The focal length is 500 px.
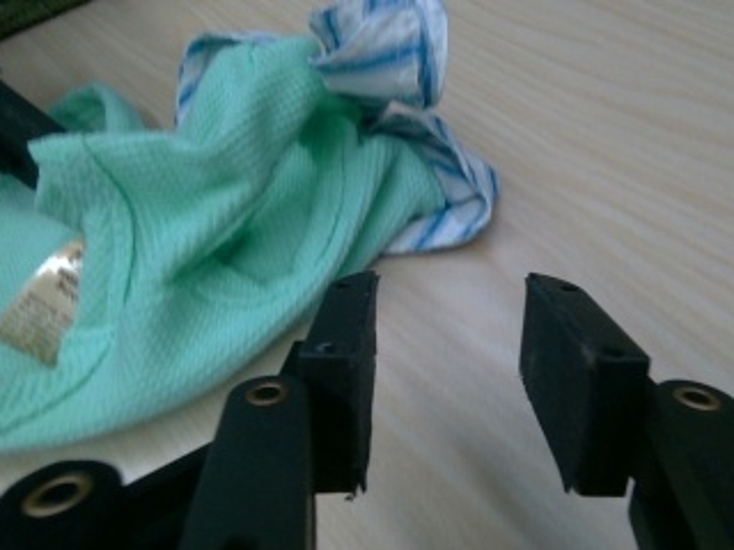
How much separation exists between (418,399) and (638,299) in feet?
0.253

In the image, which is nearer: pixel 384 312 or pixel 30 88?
pixel 384 312

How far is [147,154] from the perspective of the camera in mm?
149

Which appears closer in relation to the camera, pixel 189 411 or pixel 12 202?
pixel 189 411

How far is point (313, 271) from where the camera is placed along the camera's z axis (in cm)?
16.2

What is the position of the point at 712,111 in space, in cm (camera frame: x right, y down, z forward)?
(13.9, -6.6, 19.1)

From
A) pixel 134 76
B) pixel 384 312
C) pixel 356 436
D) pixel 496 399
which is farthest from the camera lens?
pixel 134 76

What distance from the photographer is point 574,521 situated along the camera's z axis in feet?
0.404

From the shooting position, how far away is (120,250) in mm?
157

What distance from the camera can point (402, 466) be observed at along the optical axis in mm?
137

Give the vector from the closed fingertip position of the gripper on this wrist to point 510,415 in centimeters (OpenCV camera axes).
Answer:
(2.4, 3.4, 2.8)

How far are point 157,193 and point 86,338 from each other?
0.166 feet

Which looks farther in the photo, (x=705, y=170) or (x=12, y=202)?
(x=12, y=202)

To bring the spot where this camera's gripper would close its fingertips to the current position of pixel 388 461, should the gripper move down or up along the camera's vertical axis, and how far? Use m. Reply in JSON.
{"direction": "down", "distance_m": 0.045}

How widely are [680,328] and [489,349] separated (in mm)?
58

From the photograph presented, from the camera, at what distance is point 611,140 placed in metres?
0.189

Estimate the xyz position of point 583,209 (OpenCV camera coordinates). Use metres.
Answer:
(0.078, -0.024, 0.174)

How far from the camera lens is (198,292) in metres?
0.159

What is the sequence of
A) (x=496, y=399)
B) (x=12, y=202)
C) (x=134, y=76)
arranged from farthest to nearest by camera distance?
(x=134, y=76) → (x=12, y=202) → (x=496, y=399)

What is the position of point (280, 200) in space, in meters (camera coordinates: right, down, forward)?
(-0.028, -0.024, 0.166)

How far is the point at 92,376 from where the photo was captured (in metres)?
0.155

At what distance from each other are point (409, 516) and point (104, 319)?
0.357 ft

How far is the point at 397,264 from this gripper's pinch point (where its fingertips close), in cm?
6.2

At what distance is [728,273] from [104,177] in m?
0.196

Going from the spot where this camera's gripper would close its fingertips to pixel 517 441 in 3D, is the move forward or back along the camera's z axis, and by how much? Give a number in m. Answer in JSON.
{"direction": "forward", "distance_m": 0.024}

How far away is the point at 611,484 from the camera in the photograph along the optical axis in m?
0.072
